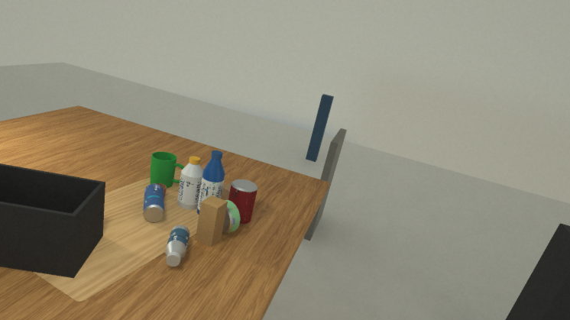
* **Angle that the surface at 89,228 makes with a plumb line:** 0 degrees
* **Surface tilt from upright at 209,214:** 0 degrees
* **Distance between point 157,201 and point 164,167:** 185 mm
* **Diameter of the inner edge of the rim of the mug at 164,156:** 69 mm
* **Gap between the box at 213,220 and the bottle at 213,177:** 75 mm
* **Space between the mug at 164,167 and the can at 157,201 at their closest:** 76 mm
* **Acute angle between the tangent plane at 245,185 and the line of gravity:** 89 degrees
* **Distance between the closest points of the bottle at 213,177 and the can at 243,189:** 22 mm
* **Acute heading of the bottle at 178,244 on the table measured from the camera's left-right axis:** 84 degrees
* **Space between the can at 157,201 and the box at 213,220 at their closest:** 105 mm
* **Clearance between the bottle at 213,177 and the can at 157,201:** 94 mm
